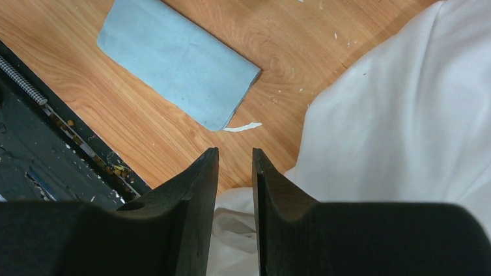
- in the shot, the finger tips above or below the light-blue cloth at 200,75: below
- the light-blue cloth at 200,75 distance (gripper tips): 10.0 centimetres
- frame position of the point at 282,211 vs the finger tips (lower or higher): lower
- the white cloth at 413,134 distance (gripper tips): 8.8 centimetres
